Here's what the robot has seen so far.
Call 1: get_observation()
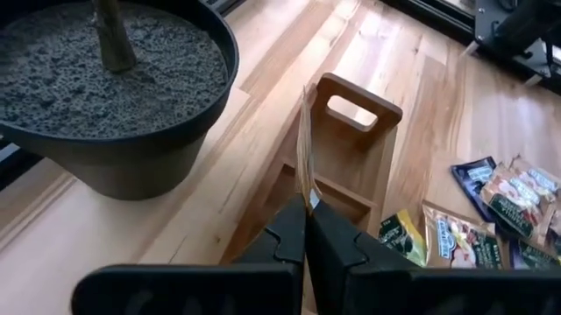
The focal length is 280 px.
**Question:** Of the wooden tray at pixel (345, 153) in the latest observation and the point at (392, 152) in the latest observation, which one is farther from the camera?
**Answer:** wooden tray at pixel (345, 153) in the latest observation

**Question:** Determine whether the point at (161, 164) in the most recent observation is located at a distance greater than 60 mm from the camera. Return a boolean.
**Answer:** true

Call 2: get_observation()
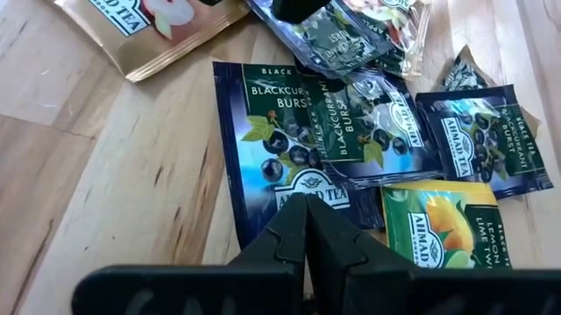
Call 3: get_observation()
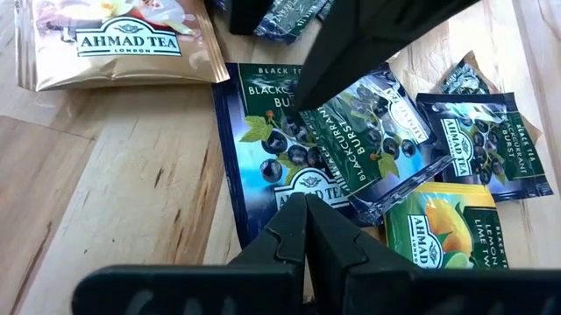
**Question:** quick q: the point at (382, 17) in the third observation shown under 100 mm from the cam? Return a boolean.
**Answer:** true

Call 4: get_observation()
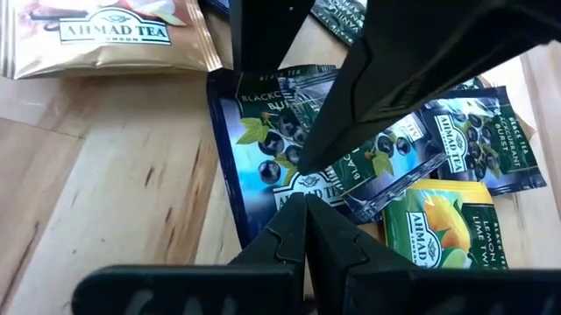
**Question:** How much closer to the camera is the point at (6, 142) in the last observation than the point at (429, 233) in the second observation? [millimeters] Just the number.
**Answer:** 26

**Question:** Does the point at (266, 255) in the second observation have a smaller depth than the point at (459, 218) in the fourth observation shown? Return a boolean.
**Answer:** true

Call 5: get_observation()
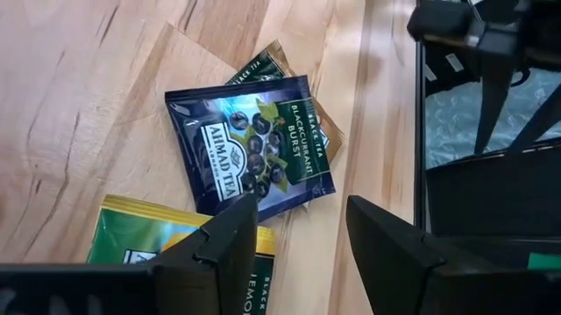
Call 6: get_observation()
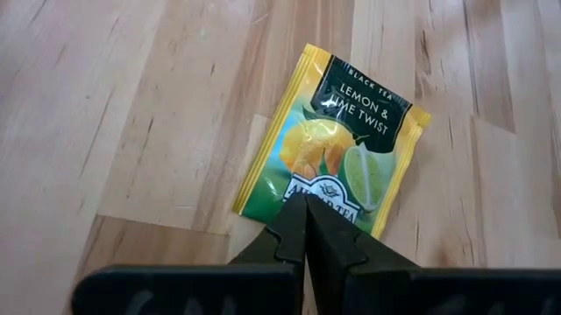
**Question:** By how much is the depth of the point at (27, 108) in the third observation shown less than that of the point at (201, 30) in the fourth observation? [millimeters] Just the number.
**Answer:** 23

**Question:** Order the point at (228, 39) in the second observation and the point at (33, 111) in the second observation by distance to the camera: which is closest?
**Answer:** point at (33, 111) in the second observation

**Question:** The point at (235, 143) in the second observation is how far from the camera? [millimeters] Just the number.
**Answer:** 108

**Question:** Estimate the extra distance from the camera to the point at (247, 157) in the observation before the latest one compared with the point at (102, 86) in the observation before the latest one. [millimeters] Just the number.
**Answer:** 25

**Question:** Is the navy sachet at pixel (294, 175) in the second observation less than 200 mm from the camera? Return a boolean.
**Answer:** true

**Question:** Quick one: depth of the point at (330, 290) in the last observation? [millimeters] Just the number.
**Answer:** 70

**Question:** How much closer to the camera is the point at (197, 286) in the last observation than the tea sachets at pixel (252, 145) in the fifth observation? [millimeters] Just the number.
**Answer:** 98

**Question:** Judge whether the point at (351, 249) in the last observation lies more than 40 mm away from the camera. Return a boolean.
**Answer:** true

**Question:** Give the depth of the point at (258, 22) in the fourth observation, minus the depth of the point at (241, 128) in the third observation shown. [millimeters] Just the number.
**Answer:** -21

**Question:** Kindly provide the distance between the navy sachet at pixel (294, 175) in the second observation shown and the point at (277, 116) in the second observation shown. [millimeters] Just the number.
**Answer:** 25

